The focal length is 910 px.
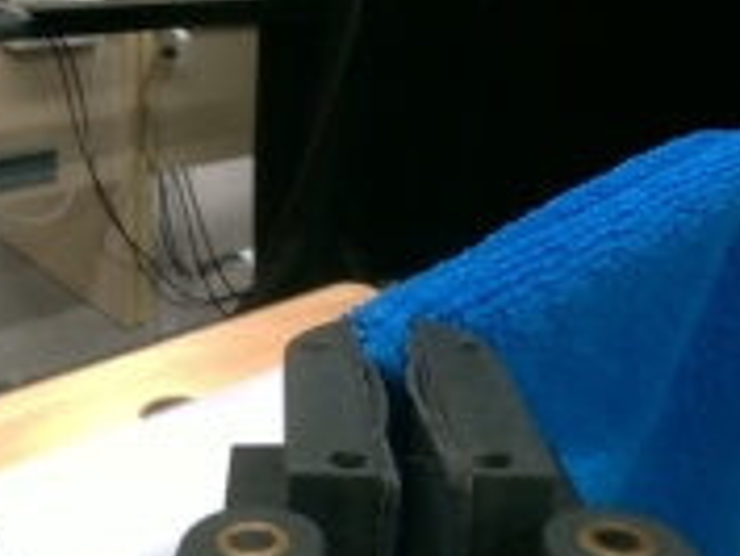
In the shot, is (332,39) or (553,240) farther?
(332,39)

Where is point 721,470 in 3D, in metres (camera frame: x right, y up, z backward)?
(0.068, -0.038, -0.180)

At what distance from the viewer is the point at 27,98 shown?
1.509 meters

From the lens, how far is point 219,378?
0.613 meters

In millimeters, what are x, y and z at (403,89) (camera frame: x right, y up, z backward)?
(53, 323, -1611)

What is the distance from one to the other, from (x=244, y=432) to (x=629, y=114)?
1.019 meters

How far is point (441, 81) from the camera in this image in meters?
1.612

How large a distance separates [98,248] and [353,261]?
550mm

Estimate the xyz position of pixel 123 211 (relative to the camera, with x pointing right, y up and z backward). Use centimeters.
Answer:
(-47.7, 12.8, -172.9)

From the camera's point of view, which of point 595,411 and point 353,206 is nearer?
point 595,411

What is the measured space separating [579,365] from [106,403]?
0.477 metres

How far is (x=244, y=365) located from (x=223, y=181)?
1.395 metres

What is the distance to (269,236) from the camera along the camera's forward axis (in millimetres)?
1659

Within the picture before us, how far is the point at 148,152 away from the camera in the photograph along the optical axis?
1.691 m

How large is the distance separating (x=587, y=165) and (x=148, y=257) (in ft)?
2.872

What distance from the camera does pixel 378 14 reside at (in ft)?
4.959

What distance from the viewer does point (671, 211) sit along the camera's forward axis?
0.164 m

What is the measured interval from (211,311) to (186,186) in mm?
272

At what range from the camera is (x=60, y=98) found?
1.552 m

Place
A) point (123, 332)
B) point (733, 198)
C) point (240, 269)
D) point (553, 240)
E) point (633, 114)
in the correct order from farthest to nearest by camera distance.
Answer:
point (240, 269) → point (123, 332) → point (633, 114) → point (733, 198) → point (553, 240)

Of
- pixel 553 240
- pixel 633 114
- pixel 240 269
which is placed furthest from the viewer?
pixel 240 269

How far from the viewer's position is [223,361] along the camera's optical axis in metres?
0.633

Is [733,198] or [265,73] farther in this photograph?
[265,73]
